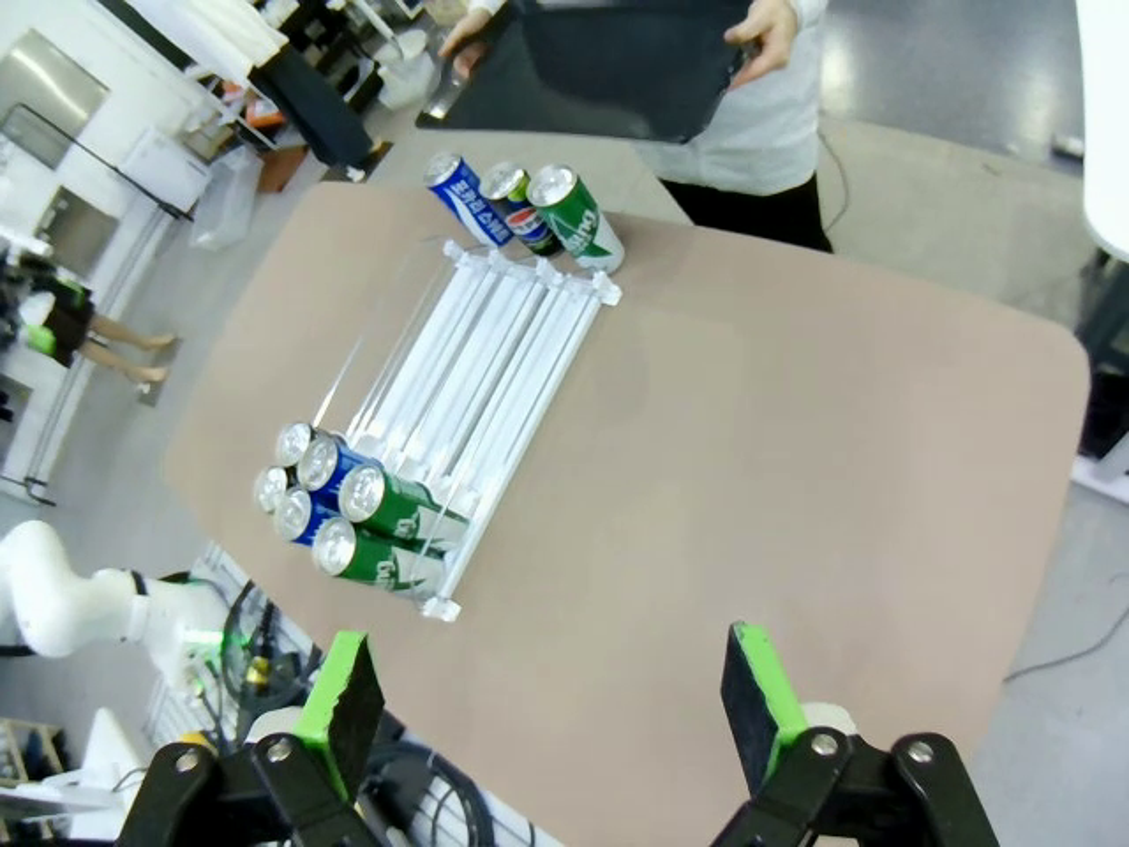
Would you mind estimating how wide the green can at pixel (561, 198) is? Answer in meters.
About 0.049 meters.
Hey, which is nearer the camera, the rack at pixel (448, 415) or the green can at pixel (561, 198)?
The green can.
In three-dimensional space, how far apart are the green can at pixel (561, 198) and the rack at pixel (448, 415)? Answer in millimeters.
About 266 millimeters.
